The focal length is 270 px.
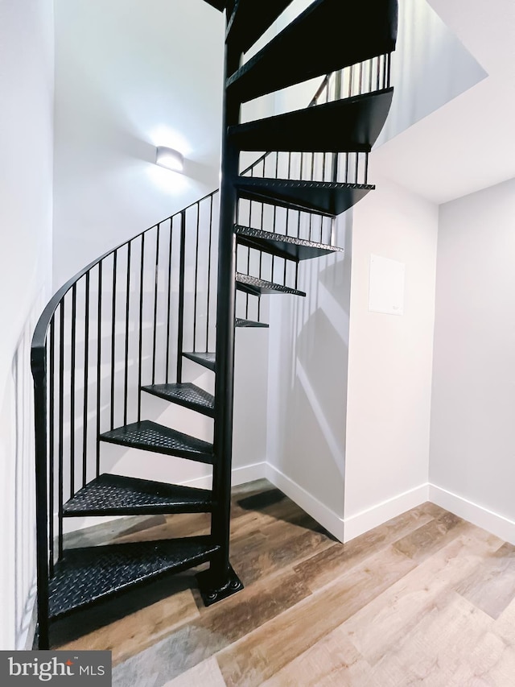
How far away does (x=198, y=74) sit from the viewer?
89.4 inches

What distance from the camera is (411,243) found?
6.88ft

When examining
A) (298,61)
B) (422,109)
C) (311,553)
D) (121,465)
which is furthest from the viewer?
(121,465)

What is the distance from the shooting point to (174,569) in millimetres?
1351

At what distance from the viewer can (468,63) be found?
1.22 metres

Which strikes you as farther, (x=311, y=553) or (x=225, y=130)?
(x=311, y=553)

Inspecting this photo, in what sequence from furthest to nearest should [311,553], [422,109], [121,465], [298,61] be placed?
[121,465] > [311,553] > [422,109] > [298,61]

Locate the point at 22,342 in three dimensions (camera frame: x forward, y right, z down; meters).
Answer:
(1.06, -0.92, 0.00)

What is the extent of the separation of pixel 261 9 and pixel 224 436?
2.12m

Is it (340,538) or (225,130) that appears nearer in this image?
(225,130)

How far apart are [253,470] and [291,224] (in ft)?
7.50

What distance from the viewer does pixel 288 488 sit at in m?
2.37

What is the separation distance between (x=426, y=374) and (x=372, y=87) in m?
2.08

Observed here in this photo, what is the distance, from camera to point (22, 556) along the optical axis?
1091 millimetres

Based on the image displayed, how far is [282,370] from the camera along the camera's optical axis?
2.51 m

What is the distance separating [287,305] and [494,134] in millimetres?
1615

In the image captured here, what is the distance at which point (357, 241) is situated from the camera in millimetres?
1817

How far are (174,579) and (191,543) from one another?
0.81 ft

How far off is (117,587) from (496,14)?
8.90ft

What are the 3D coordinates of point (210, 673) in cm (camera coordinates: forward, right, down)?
(110, -19, 134)

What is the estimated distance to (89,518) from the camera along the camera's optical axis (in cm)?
196

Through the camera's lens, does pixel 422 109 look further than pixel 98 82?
No

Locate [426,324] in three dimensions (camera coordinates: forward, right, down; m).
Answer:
(2.24, 1.39, -0.15)
